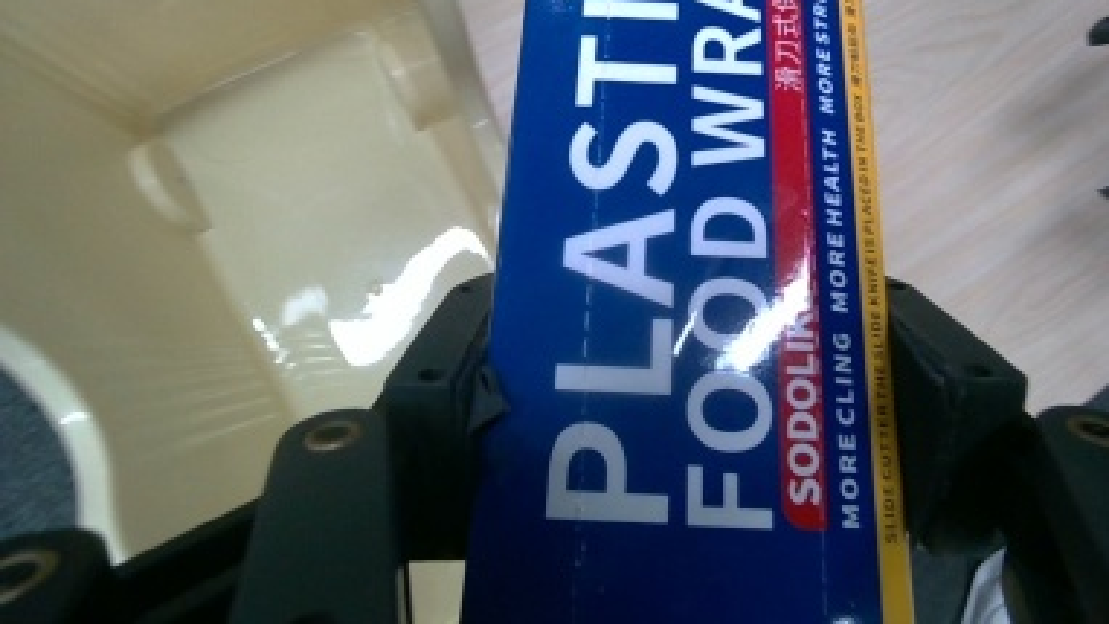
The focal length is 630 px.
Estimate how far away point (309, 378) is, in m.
0.338
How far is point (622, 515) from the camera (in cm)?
7.6
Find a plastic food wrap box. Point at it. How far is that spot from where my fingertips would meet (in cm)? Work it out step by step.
Where the fingertips would meet: pixel (669, 317), depth ≈ 11.4 cm
Plastic food wrap box: pixel (689, 497), depth ≈ 7.7 cm
Ahead = object depth - fingertip depth = 7.7 - 11.4 = -3.7 cm
Right of the fingertips ≈ -0.1 cm
Down from the fingertips ≈ 2.0 cm
Distance = √(ahead² + right² + down²) = √((-3.7)² + (-0.1)² + 2.0²) = 4.2 cm
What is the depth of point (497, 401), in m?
0.080
